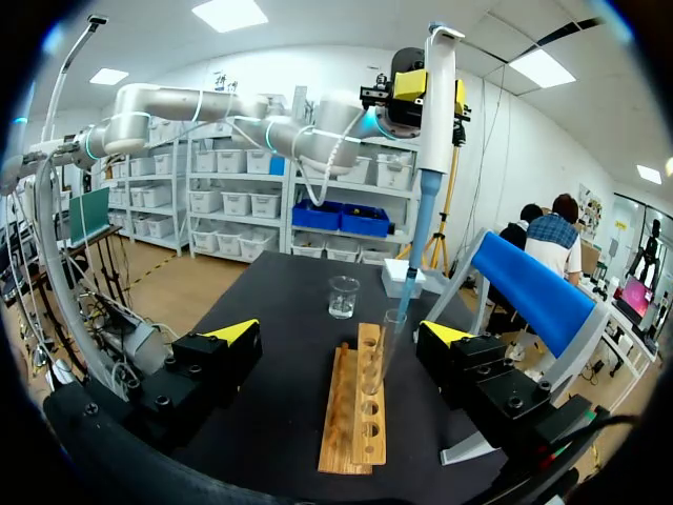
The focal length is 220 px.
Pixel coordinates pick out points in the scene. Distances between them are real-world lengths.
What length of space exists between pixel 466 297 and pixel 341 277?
2.192m

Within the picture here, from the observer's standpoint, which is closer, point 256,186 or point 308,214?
point 308,214

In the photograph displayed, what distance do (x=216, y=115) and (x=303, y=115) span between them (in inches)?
57.04

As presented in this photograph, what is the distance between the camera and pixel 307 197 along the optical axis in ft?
8.000

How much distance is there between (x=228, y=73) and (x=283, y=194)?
1965mm

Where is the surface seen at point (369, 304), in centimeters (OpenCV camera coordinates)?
(7.5, 15.2, 57.0)

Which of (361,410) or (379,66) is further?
(379,66)

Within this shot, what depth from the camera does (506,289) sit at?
248 millimetres

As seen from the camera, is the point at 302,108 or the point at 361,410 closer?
the point at 361,410

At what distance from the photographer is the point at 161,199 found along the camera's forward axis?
2.165m

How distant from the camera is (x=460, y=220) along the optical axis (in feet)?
7.743

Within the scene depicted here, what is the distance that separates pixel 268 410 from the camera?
25.3cm

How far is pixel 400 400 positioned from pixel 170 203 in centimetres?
322.3

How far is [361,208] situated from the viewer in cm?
229.8

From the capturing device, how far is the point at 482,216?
232.6 cm

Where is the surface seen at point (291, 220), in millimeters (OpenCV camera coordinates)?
(-446, -239, 1965)

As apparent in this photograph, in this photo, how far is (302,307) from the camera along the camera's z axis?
52.0cm

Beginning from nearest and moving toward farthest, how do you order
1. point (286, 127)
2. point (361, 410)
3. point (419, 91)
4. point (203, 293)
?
1. point (419, 91)
2. point (361, 410)
3. point (286, 127)
4. point (203, 293)

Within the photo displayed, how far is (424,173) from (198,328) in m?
0.482

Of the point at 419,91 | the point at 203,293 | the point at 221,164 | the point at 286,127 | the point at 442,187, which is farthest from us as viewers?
the point at 442,187

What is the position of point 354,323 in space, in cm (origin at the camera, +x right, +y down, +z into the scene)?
(3.1, 17.6, 49.0)

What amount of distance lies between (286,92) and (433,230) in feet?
7.615

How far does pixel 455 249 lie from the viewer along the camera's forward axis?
247.4cm
